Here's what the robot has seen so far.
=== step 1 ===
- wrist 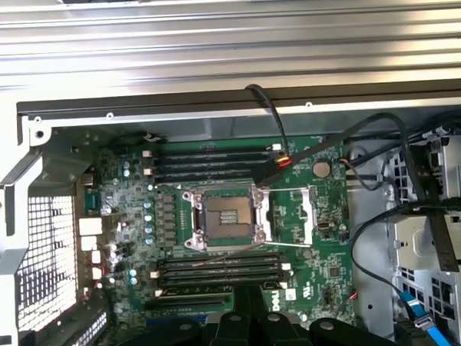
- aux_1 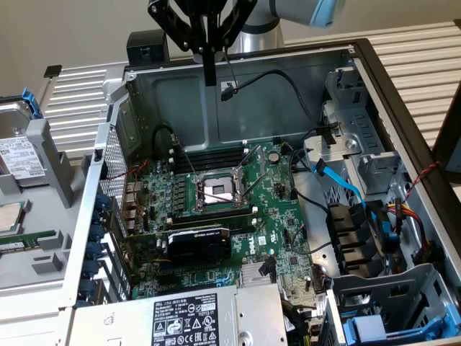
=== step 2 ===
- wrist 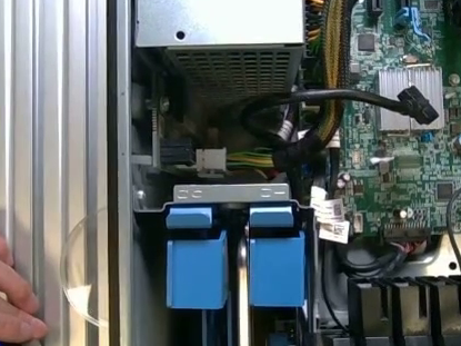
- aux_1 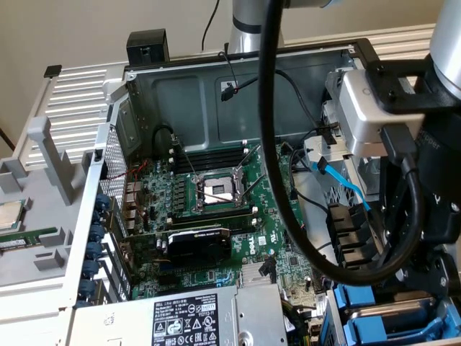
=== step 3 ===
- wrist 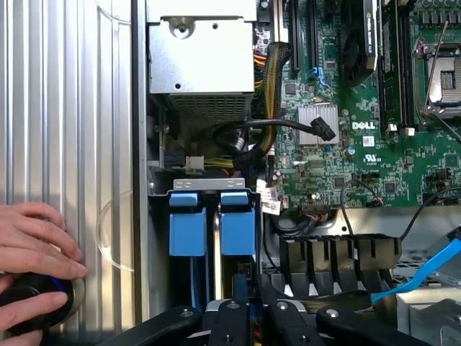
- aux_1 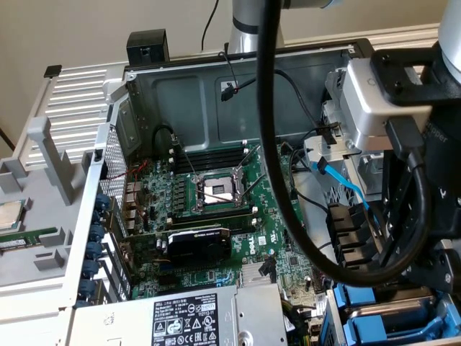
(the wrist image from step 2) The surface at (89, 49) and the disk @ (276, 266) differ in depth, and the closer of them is the disk @ (276, 266).
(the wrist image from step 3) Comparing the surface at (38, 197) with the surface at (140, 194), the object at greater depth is the surface at (38, 197).
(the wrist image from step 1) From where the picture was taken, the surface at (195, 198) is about 35.3 centimetres away.
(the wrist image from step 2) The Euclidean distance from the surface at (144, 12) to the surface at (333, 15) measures 10.8 centimetres.
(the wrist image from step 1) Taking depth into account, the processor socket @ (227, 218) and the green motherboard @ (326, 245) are 12.4 centimetres apart.
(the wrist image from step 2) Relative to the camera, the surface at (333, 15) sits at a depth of 22.7 centimetres.
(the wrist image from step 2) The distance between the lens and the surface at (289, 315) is 17.4 centimetres.
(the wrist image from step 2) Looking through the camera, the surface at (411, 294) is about 22.4 centimetres away.
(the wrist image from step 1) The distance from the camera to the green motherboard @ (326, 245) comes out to 36.0 centimetres.
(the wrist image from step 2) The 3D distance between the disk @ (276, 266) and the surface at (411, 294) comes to 10.0 centimetres.
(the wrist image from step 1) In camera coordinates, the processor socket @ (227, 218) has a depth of 35.6 centimetres.
